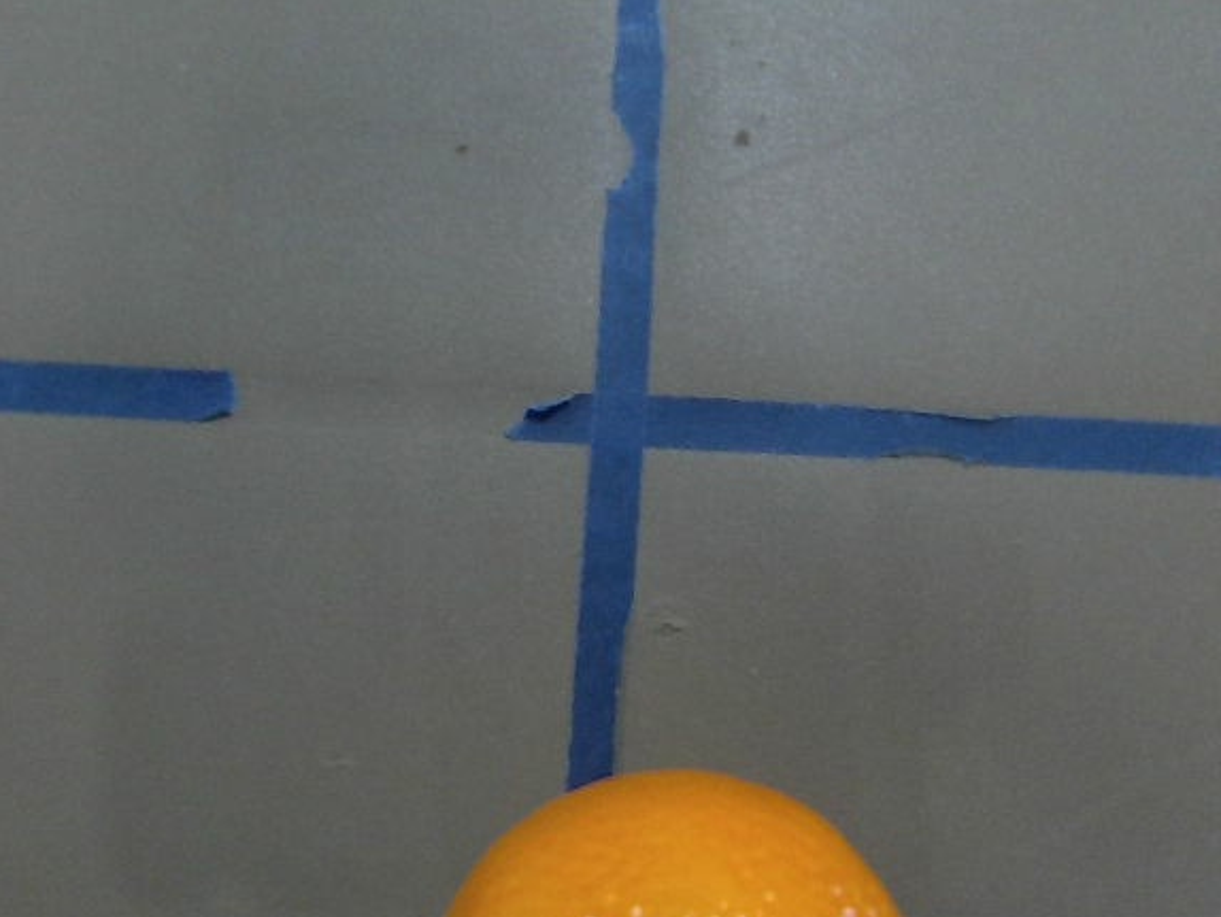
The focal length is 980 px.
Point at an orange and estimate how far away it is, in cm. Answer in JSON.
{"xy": [656, 869], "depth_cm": 12.7}
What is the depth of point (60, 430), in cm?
18.3
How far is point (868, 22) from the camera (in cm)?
19.6
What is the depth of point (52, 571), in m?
0.18
